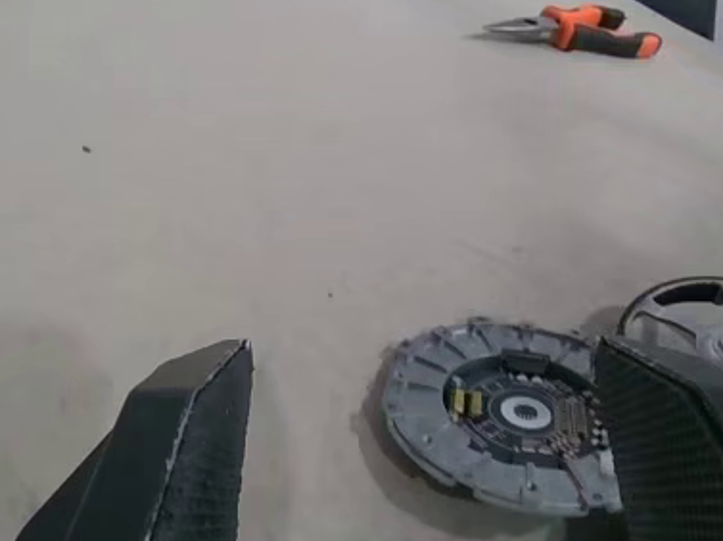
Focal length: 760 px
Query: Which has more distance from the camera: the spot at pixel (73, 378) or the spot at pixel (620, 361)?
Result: spot at pixel (73, 378)
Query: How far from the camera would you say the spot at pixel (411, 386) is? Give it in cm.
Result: 23.1
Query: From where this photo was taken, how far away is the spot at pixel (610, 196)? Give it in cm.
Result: 36.7
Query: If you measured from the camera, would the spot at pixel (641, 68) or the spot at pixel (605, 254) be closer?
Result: spot at pixel (605, 254)
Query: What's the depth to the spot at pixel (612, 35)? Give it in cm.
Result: 52.2
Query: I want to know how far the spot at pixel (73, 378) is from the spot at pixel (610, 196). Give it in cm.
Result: 26.6
